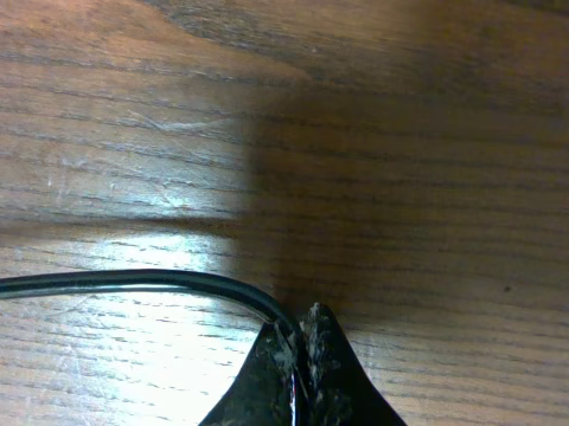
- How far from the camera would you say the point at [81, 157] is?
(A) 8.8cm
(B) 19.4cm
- A
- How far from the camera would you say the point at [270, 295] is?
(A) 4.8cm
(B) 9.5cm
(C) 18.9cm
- B
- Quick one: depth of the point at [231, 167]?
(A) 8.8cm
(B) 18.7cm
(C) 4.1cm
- A
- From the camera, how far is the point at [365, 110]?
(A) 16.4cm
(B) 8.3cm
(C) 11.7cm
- B
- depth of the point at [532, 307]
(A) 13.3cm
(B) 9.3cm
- B
